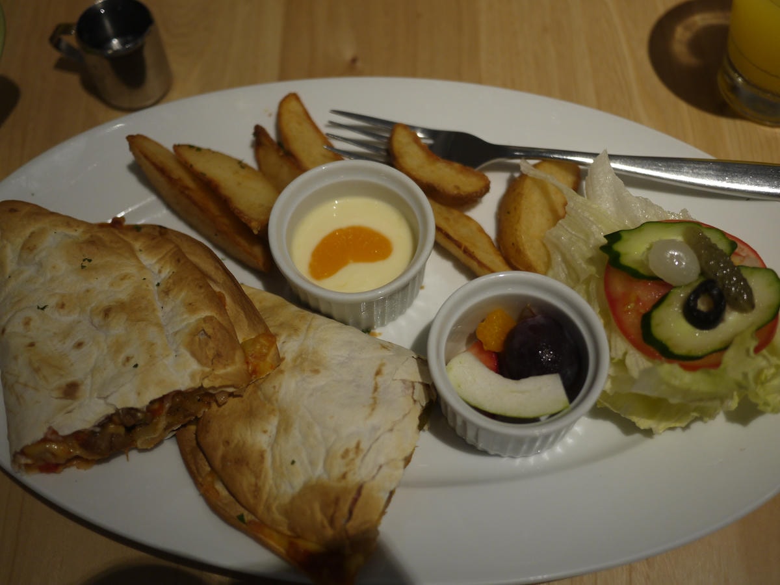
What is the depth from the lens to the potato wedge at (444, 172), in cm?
39.6
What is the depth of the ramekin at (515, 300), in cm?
35.3
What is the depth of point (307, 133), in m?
0.399
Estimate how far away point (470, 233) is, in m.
0.385
